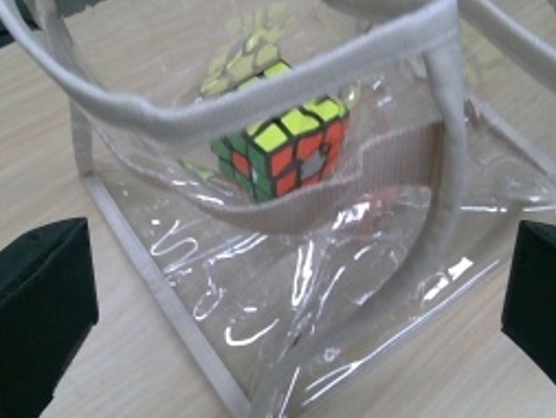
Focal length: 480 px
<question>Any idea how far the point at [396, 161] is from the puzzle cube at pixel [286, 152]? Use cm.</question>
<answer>11.3 cm.</answer>
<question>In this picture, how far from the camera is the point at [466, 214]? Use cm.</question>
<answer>29.4 cm.</answer>
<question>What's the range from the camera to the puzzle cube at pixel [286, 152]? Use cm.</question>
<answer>25.7 cm.</answer>
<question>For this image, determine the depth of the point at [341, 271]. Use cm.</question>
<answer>27.3 cm.</answer>
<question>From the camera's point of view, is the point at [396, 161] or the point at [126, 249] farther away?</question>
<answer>The point at [126, 249].</answer>
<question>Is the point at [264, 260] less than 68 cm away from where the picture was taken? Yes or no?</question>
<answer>Yes.</answer>
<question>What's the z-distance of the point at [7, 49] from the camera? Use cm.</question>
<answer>38.1 cm.</answer>
